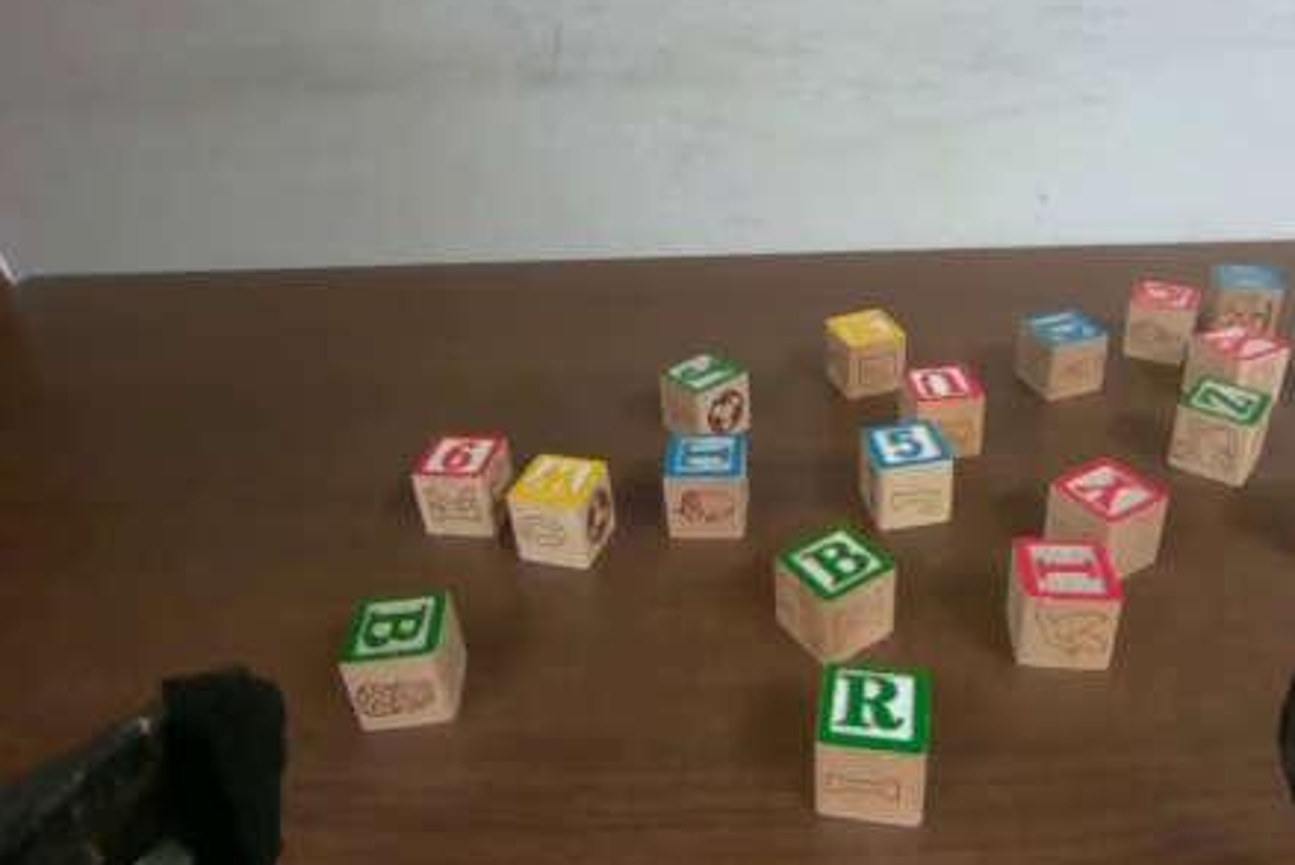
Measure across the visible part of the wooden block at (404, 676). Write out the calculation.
Actual span ≈ 4.0 cm
Edges: (394, 599), (411, 724)
Span in the image = √((411 − 394)² + (724 − 599)²) = 126 px
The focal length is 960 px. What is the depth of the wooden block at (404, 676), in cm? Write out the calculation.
Distance from the camera = focal length × actual span / span in the image = 960 × 4.0 / 126 = 30.5 cm
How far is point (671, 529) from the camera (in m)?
0.381
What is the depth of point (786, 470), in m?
0.418
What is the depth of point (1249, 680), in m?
0.306
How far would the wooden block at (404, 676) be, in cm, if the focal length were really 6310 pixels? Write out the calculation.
Distance from the camera = focal length × actual span / span in the image = 6310 × 4.0 / 126 = 200.3 cm
